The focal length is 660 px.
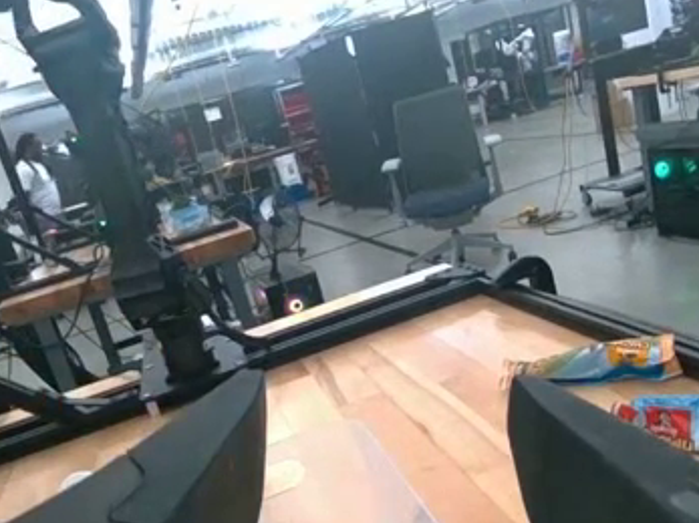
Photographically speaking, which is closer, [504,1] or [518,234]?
[518,234]

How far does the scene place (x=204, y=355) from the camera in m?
0.748

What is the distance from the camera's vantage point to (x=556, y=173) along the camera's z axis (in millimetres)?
5039

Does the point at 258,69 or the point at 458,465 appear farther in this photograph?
the point at 258,69

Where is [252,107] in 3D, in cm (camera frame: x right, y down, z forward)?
(-76.0, -119.4, 508.6)

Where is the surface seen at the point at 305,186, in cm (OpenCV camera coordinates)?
(-36.1, -59.6, 519.6)

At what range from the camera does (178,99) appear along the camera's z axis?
5.037 m

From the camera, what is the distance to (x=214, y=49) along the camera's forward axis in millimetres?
5017

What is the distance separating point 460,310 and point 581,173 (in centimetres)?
451.2

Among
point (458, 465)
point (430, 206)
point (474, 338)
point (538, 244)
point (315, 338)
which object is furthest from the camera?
point (538, 244)

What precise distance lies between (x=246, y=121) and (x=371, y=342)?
14.973 ft

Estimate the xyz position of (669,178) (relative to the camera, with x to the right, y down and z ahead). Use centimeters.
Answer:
(173.8, -45.1, 358.1)

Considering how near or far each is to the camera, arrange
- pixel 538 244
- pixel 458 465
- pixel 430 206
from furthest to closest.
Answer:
pixel 538 244 → pixel 430 206 → pixel 458 465

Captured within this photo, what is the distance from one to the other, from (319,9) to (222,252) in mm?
3708

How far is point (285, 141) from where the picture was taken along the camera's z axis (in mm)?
5134

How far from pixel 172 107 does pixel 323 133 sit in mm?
1191

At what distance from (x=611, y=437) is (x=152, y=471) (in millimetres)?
54

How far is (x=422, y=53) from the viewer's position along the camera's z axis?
14.788 feet

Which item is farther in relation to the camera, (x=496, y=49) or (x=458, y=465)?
(x=496, y=49)

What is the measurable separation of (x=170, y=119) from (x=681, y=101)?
11.580ft

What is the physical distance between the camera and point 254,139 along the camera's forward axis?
16.741ft

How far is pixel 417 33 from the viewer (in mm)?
4505

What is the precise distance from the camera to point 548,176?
505.7 centimetres
